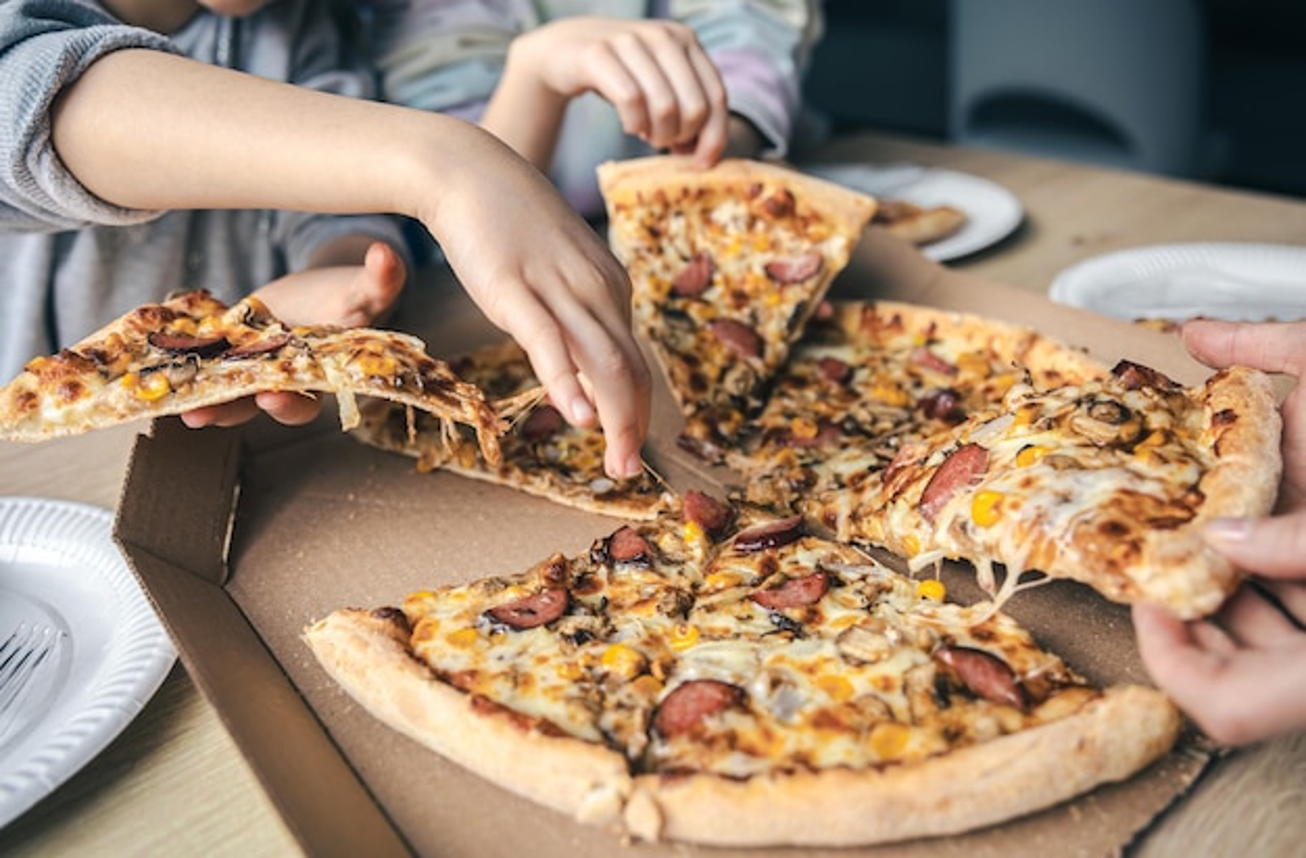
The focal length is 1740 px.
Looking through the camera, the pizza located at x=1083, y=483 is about 44.9 cm away.
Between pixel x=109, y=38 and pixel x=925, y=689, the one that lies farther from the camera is pixel x=109, y=38.
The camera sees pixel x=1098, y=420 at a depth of 46.8 cm.
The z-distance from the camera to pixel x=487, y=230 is 47.2 cm.
